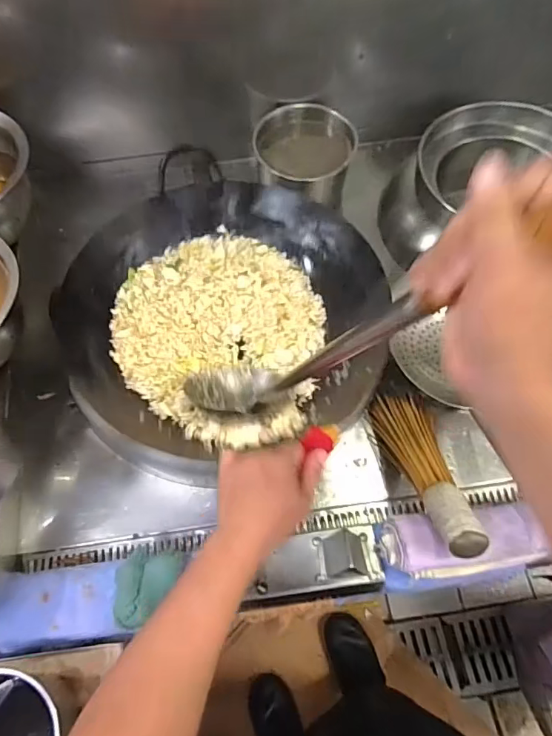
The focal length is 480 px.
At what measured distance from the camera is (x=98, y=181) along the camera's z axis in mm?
1041

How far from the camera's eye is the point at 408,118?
3.726 ft

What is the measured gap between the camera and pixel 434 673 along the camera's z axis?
48.88 inches

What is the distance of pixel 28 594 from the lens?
0.619 metres

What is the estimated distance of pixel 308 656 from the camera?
123.0cm

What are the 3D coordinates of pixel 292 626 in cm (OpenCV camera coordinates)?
(4.0, 70.5, 125.4)

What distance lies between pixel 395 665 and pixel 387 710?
10.9cm

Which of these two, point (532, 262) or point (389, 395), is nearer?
point (532, 262)

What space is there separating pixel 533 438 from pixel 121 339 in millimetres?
553

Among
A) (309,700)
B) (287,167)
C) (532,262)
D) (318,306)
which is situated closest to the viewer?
(532,262)

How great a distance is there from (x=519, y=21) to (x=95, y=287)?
3.613ft

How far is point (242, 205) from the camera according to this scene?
0.760 metres

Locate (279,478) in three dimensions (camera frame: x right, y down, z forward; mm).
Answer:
(2, 110, 462)

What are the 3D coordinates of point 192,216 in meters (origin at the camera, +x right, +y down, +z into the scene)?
(-0.131, -0.224, 0.753)

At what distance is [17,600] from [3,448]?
0.744 ft

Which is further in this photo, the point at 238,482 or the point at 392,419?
the point at 392,419

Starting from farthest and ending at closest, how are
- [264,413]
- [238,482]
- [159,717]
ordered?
[264,413]
[238,482]
[159,717]

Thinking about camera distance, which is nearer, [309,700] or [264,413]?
[264,413]

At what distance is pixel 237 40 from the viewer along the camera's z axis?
1028 mm

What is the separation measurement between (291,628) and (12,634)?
0.838 metres

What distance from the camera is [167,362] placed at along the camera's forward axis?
685mm

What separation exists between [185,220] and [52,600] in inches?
22.76

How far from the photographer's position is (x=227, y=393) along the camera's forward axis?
2.237ft
